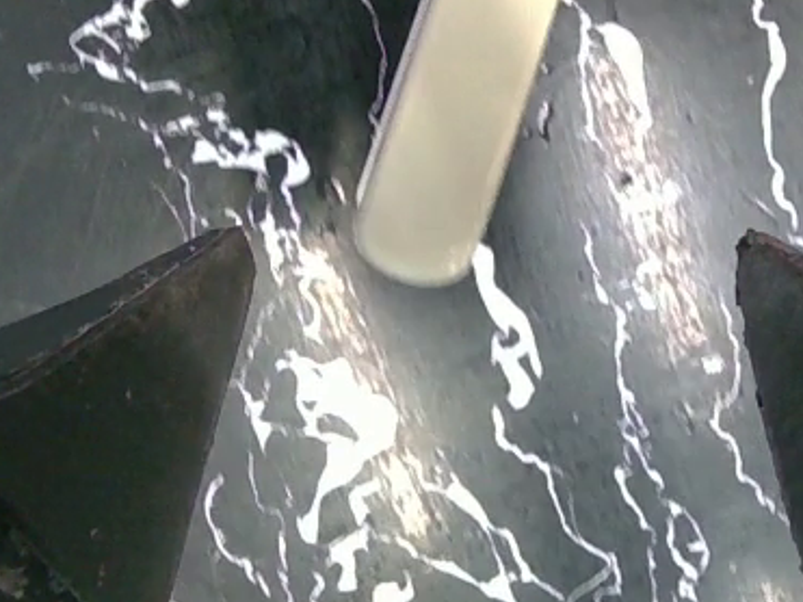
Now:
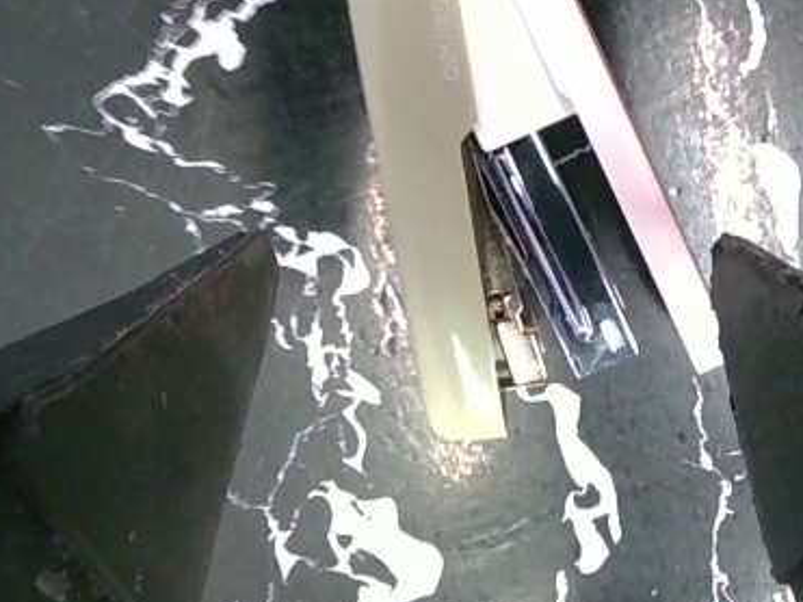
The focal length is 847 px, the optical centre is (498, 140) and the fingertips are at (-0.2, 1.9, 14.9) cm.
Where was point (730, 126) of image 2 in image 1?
[581, 13]
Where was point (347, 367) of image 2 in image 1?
[298, 246]
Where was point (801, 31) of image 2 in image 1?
out of view
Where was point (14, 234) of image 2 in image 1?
[4, 164]
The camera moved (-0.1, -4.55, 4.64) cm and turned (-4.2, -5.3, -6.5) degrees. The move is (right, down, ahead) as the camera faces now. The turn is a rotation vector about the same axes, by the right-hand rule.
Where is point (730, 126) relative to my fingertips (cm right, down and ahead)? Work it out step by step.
Match in image 1: (581, 13)
Lens distortion: small
Corrected for the turn = (581, 13) rotated by (4.2, 5.3, 6.5) degrees = (681, -38)
Disparity in y = -38 - 126 = -164 px
Pixels from centre = -38 - 140 = -178 px
Depth = (focal length · move down - pixels from centre · move ahead) / disparity = (847 · (-4.55) - (-178) · 4.64) / (-164) = (-3853.85 - (-825.92)) / (-164) = -3027.93 / (-164) = 18.5 cm
Right of the camera = (x - centre x) · depth / focal length = (730 - 498) · 18.5 / 847 = 5.1 cm
Down from the camera = (y - centre y) · depth / focal length = (126 - 140) · 18.5 / 847 = -0.3 cm
From the fingertips = (right, down, depth) - fingertips = (5.1, -0.3, 18.5) - (-0.2, 1.9, 14.9) = (5.3, -2.2, 3.6) cm
Between the fingers? no
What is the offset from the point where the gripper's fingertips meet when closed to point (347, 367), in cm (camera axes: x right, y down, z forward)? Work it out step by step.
Match in image 1: (298, 246)
Lens distortion: small
Corrected for the turn = (298, 246) rotated by (4.2, 5.3, 6.5) degrees = (373, 164)
Disparity in y = 164 - 367 = -203 px
Pixels from centre = 164 - 140 = 24 px
Depth = (focal length · move down - pixels from centre · move ahead) / disparity = (847 · (-4.55) - 24 · 4.64) / (-203) = (-3853.85 - 111.36) / (-203) = -3965.21 / (-203) = 19.5 cm
Right of the camera = (x - centre x) · depth / focal length = (347 - 498) · 19.5 / 847 = -3.5 cm
Down from the camera = (y - centre y) · depth / focal length = (367 - 140) · 19.5 / 847 = 5.2 cm
From the fingertips = (right, down, depth) - fingertips = (-3.5, 5.2, 19.5) - (-0.2, 1.9, 14.9) = (-3.3, 3.3, 4.6) cm
Between the fingers? no
